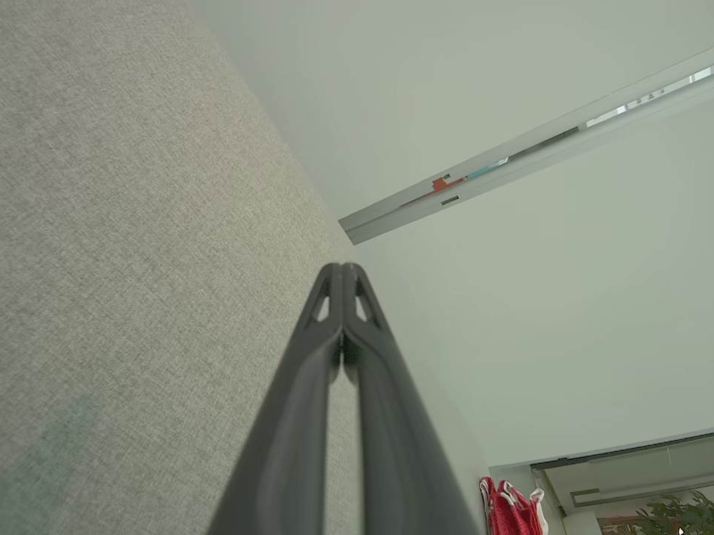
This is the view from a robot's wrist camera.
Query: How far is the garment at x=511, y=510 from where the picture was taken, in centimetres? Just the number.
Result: 54.0
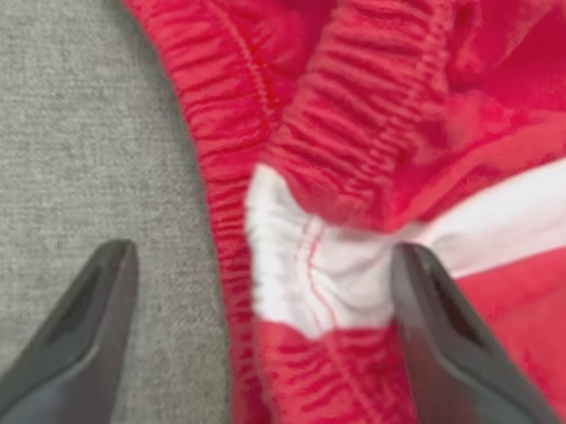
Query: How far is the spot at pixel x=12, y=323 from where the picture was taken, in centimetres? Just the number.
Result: 10.5
